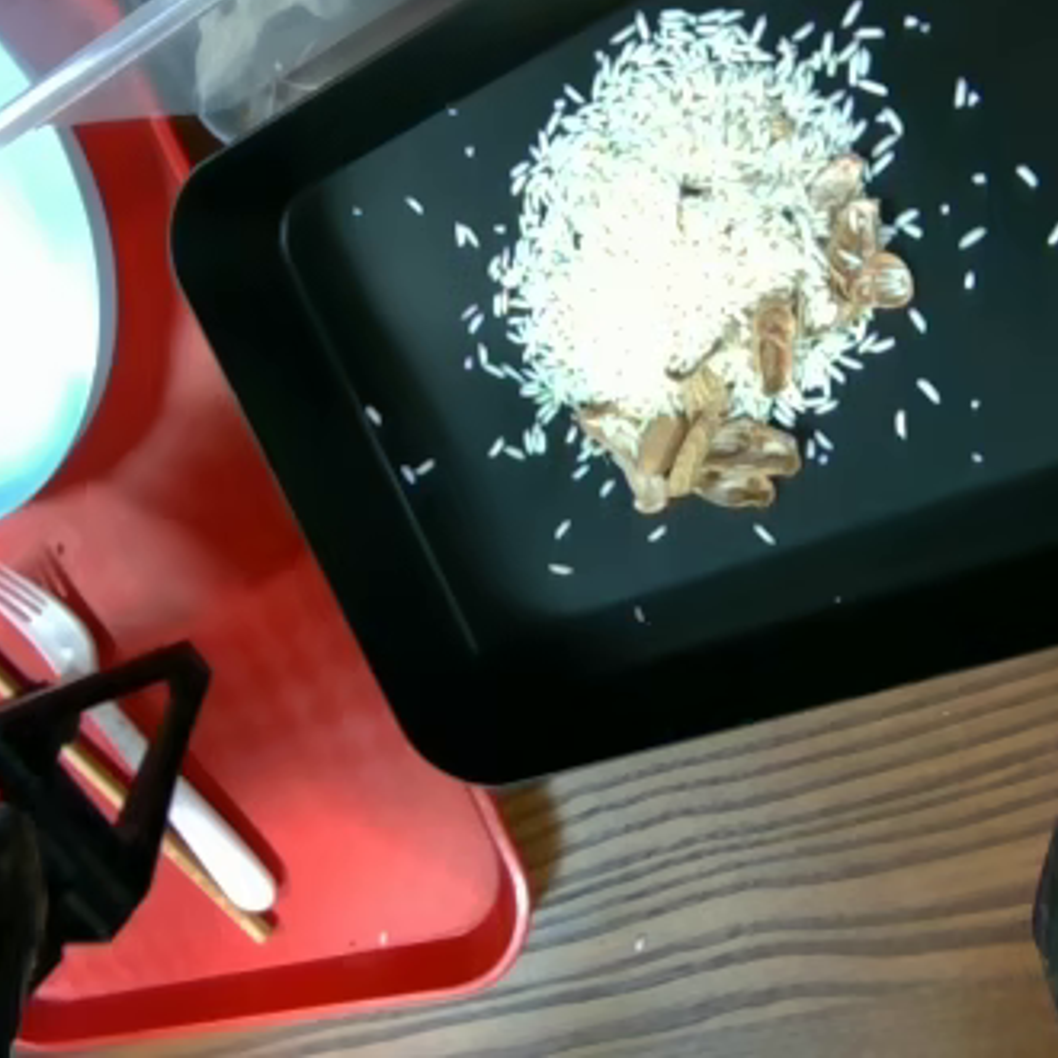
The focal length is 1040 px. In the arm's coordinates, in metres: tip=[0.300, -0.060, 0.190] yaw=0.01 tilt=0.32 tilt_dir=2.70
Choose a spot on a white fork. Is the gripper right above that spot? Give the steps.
White fork: pixel (24, 604)
Spot straight below the gripper: (752, 408)
Error right in the picture ≈ -0.254 m
Error up in the picture ≈ -0.092 m
Picture right, in the arm's axes = (cos(yaw), sin(yaw)) = (cos(0.01), sin(0.01)) = (1.000, 0.010)
Picture up, in the arm's axes = (-sin(yaw), cos(yaw)) = (-0.010, 1.000)
Move = error right × picture right + error up × picture up = -0.254 × (1.000, 0.010) + (-0.092) × (-0.010, 1.000) = (-0.253, -0.095) m
Target = tip + move = (0.300, -0.060) + (-0.253, -0.095) = (0.047, -0.155) m
Length of the move = √((-0.253)² + (-0.095)²) = 0.270 m
Lined up (within 0.02 m)? 0.270 ≥ 0.02, so no
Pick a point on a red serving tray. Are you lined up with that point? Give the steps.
Red serving tray: pixel (158, 524)
Spot straight below the gripper: (752, 408)
Error right in the picture ≈ -0.196 m
Error up in the picture ≈ -0.057 m
Picture right, in the arm's axes = (cos(yaw), sin(yaw)) = (cos(0.01), sin(0.01)) = (1.000, 0.010)
Picture up, in the arm's axes = (-sin(yaw), cos(yaw)) = (-0.010, 1.000)
Move = error right × picture right + error up × picture up = -0.196 × (1.000, 0.010) + (-0.057) × (-0.010, 1.000) = (-0.195, -0.059) m
Target = tip + move = (0.300, -0.060) + (-0.195, -0.059) = (0.105, -0.119) m
Length of the move = √((-0.195)² + (-0.059)²) = 0.204 m
Lined up (within 0.02 m)? 0.204 ≥ 0.02, so no
